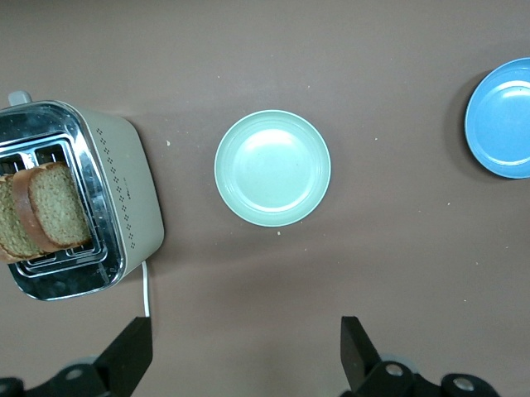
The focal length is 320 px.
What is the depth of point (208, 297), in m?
0.60
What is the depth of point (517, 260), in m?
0.59
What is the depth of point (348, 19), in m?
0.53
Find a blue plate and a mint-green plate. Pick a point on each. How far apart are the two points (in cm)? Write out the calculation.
Blue plate: at (498, 116), depth ≈ 54.2 cm
Mint-green plate: at (273, 163), depth ≈ 56.0 cm
Gap across the image ≈ 39.0 cm
Depth gap = 56.0 − 54.2 = 1.8 cm
Total distance = √(gap across the image² + depth gap²) = √(39.0² + 1.8²) = 39.0 cm
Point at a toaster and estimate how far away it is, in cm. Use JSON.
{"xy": [98, 144], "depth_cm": 40.5}
